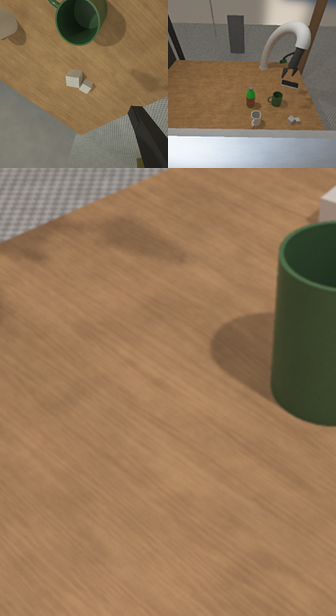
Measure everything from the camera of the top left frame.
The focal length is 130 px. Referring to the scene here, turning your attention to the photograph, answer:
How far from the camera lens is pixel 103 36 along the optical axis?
1.056 ft

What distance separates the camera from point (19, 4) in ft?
1.060

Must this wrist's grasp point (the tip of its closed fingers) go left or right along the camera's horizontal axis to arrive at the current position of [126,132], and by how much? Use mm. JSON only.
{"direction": "right", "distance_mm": 606}

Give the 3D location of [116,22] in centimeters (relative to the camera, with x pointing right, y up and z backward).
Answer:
(7.2, 13.7, -29.7)

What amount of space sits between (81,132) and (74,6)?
0.520 metres

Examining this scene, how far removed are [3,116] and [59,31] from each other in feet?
1.576

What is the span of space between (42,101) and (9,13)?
338 mm

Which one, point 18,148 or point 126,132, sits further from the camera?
point 126,132

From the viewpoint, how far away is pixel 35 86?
50.0cm

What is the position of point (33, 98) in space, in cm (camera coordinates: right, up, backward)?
(-21.5, -6.2, -55.2)

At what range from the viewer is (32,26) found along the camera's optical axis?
1.151 feet

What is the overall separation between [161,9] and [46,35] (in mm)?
272

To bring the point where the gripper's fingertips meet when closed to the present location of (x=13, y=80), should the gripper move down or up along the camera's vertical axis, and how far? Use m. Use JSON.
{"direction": "up", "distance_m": 0.032}

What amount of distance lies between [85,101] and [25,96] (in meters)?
0.273

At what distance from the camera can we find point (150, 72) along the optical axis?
350 millimetres

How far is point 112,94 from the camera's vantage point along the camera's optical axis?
1.410 ft

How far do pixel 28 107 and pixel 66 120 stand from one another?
20.1cm

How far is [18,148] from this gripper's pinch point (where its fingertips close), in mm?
536

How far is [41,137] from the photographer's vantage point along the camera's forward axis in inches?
23.18

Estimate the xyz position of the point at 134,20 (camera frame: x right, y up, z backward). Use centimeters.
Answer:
(10.7, 13.5, -28.7)

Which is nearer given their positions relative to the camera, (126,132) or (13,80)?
(13,80)

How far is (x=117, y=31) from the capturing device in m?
0.309

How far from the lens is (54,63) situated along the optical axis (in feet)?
1.341
